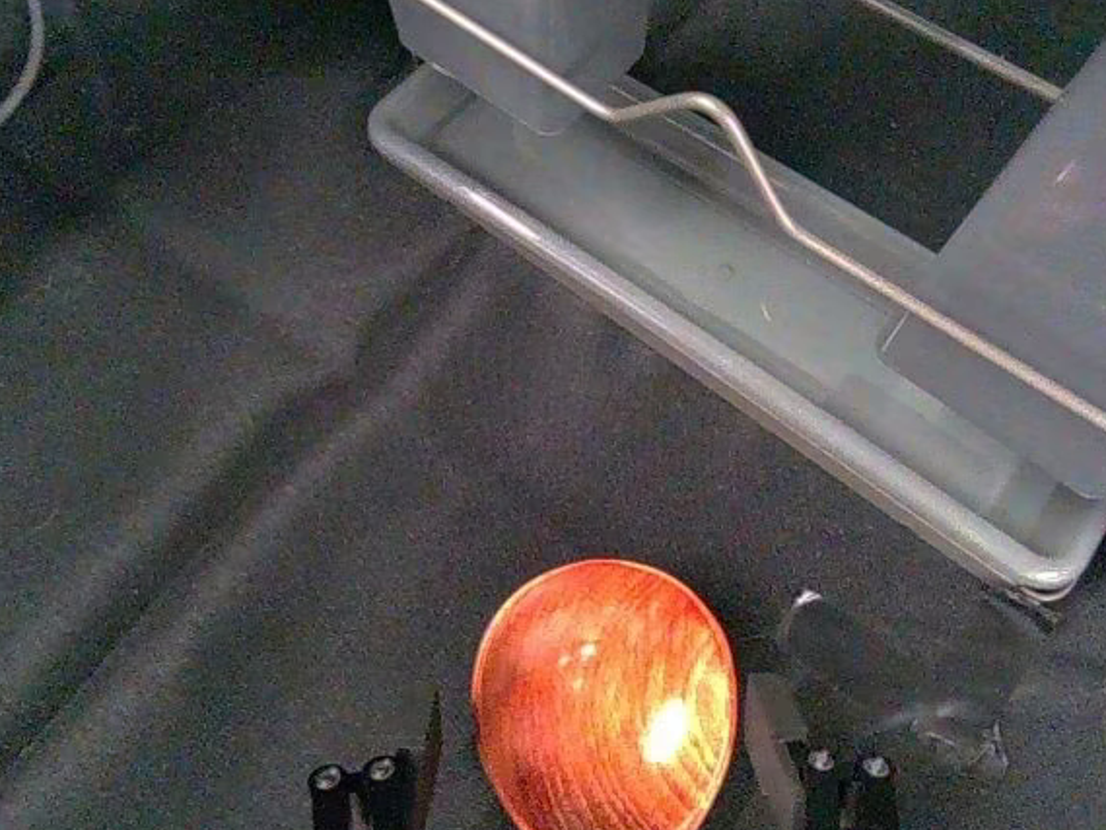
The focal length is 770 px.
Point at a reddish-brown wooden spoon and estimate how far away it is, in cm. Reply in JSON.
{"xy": [605, 677], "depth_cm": 17.1}
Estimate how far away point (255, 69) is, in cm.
26.6
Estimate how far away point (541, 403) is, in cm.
22.0
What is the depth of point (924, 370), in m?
0.169
